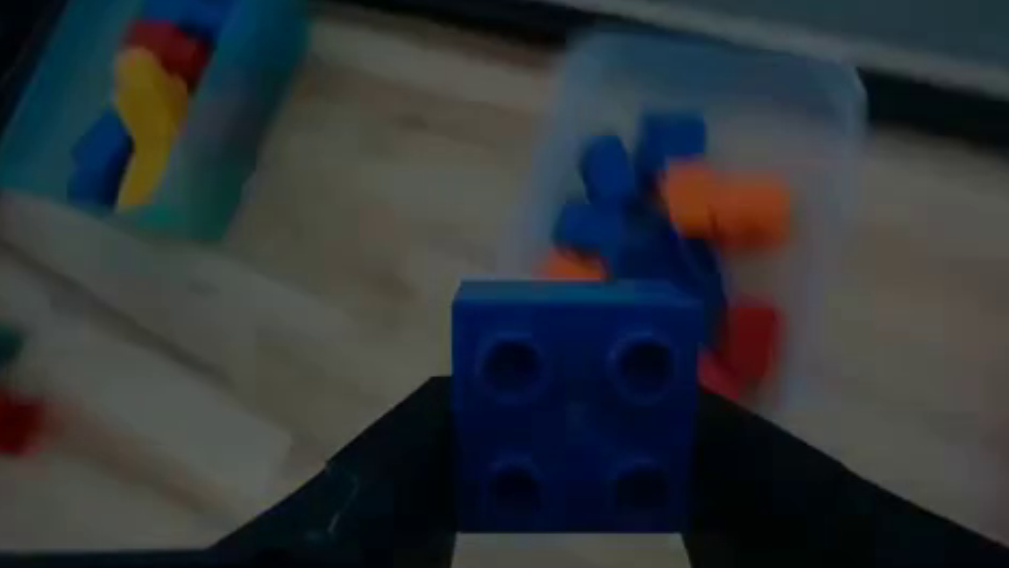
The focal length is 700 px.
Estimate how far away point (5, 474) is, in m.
0.412
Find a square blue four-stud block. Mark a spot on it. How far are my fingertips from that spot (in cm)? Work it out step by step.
Where the fingertips would meet: at (572, 406), depth: about 10.9 cm
Square blue four-stud block: at (575, 407), depth: about 9.1 cm
Ahead = object depth - fingertip depth = 9.1 - 10.9 = -1.8 cm
Right of the fingertips: about -0.1 cm
Down from the fingertips: about -0.3 cm
Distance = sqrt(ahead^2 + right^2 + down^2) = sqrt((-1.8)^2 + (-0.1)^2 + (-0.3)^2) = 1.8 cm
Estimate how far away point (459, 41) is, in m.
0.419
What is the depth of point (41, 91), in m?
0.418
